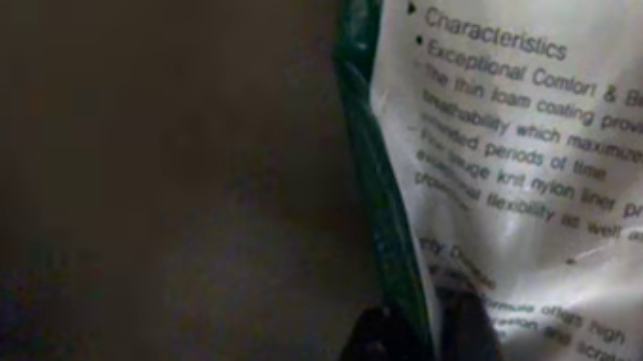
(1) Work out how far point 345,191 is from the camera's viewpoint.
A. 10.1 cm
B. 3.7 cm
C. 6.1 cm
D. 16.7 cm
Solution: A. 10.1 cm
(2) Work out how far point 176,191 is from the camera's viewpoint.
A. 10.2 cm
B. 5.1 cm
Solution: A. 10.2 cm
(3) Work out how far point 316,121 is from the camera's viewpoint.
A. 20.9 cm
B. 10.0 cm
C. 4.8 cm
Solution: B. 10.0 cm
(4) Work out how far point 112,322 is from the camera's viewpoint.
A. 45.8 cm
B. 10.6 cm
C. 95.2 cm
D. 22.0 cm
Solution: B. 10.6 cm
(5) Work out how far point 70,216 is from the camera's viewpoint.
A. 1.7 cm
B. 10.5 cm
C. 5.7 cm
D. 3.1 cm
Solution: B. 10.5 cm
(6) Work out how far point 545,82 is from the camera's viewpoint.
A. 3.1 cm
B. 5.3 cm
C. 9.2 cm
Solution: C. 9.2 cm
